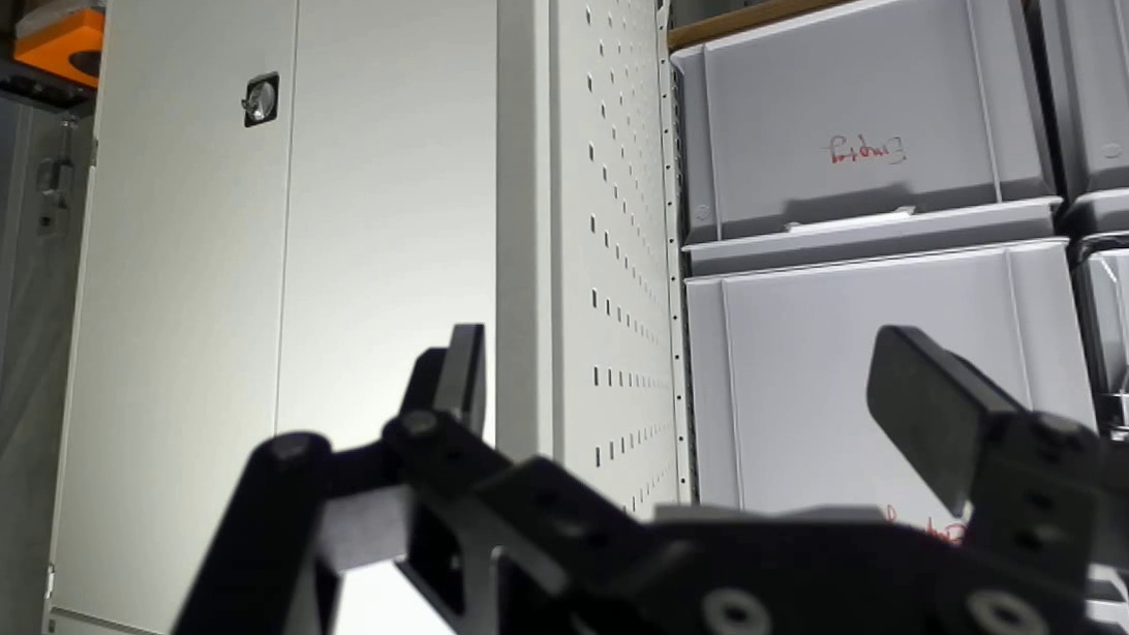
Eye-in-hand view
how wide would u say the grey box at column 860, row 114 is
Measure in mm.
254

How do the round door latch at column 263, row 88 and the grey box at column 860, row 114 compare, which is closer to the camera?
grey box

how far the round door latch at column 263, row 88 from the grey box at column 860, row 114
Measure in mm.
1024

